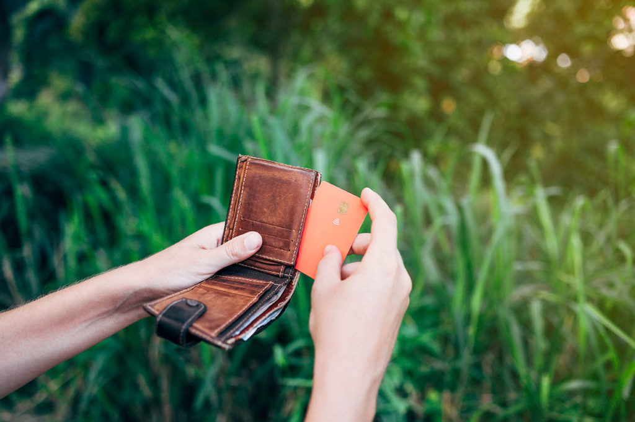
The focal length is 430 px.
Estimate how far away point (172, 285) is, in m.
0.40
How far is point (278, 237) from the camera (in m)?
0.40
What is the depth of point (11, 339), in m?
0.38
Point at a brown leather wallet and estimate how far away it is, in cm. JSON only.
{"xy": [254, 275], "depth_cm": 40.3}
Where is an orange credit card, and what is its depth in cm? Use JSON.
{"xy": [328, 226], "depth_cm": 39.7}
